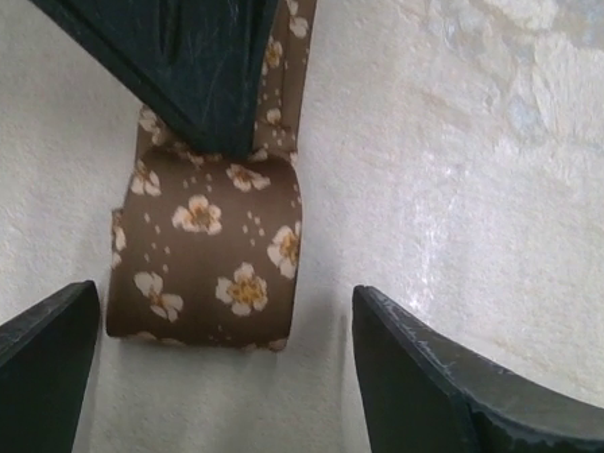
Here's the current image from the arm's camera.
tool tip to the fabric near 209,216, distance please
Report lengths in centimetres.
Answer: 3.1
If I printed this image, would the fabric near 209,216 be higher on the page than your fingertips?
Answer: yes
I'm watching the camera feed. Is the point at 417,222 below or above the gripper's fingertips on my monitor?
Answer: above
